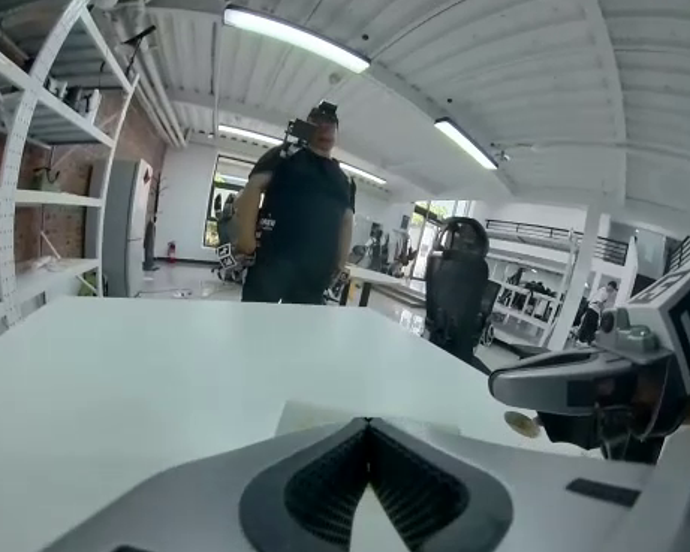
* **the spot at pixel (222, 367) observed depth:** 10 in
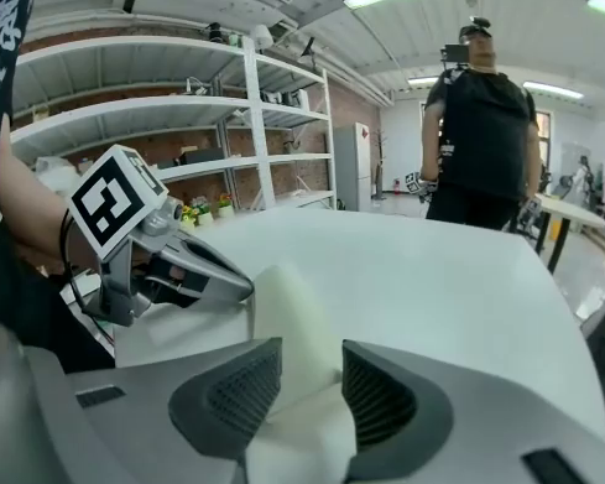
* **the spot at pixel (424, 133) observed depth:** 30 in
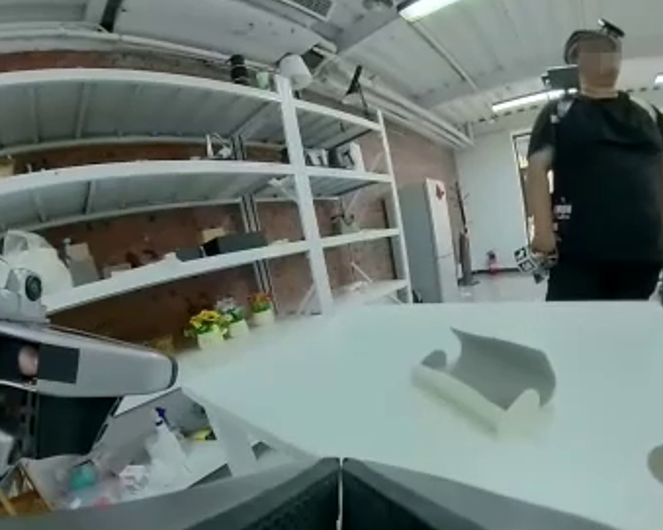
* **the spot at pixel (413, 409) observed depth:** 12 in
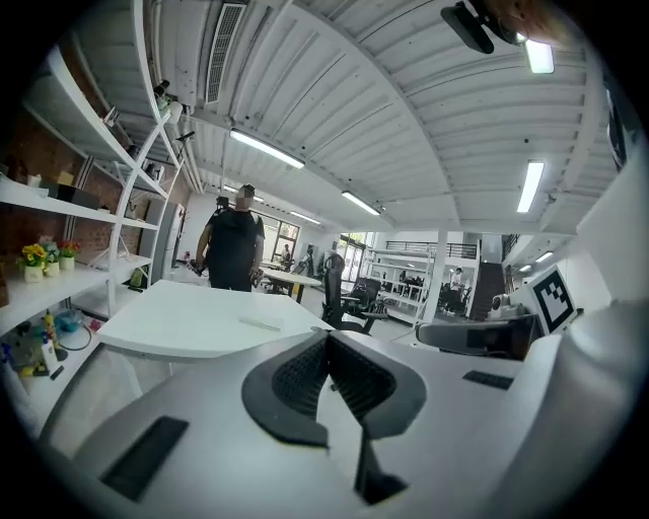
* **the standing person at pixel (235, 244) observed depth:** 52 in
